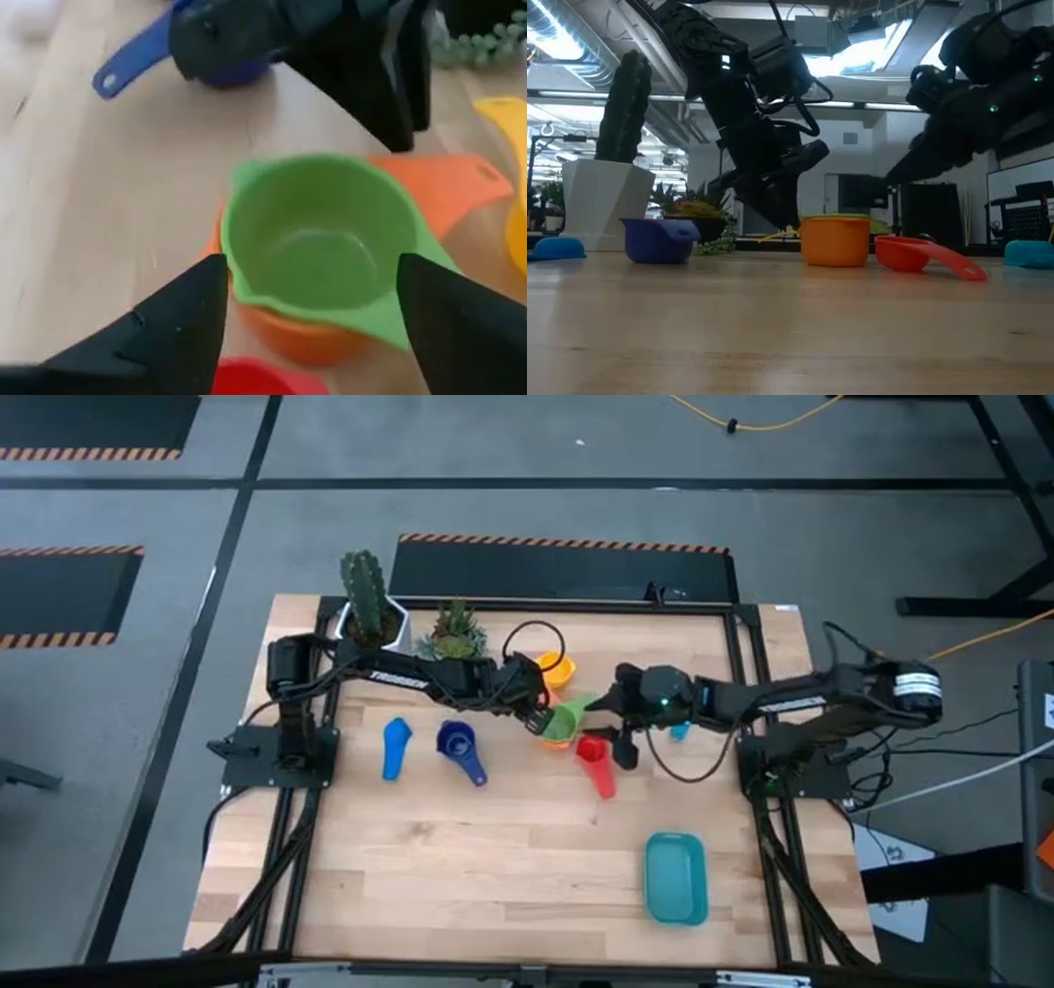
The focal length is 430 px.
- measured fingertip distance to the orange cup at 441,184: 4.3 inches
